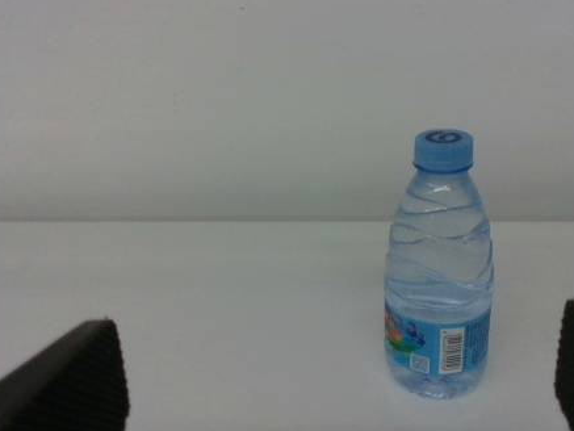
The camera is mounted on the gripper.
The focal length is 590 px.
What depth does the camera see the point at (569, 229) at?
564 millimeters
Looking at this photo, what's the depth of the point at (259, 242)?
580 millimeters
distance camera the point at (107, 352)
113 millimeters
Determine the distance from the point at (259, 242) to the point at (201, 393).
204 millimeters
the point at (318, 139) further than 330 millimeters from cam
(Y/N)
Y
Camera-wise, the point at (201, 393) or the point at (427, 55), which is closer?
the point at (201, 393)
